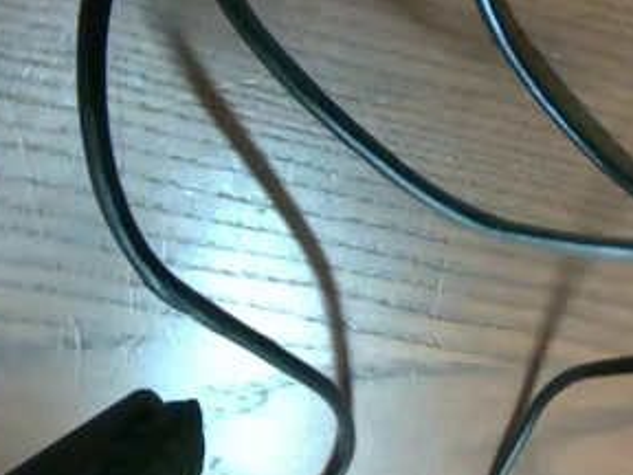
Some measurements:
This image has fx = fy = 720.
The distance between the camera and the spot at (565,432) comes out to 24.1 centimetres.
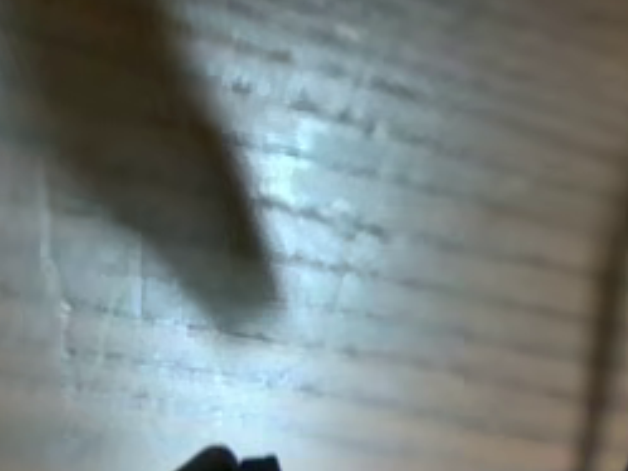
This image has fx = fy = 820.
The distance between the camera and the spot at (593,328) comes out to 10.9 centimetres.
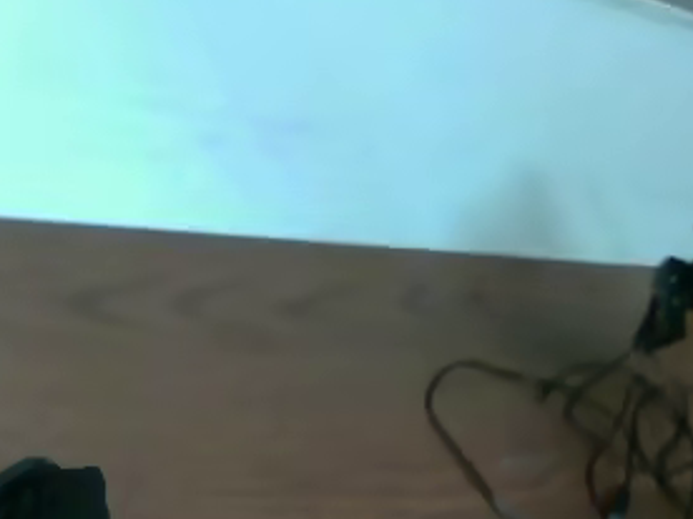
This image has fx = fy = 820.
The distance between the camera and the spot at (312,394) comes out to 73.8 centimetres.
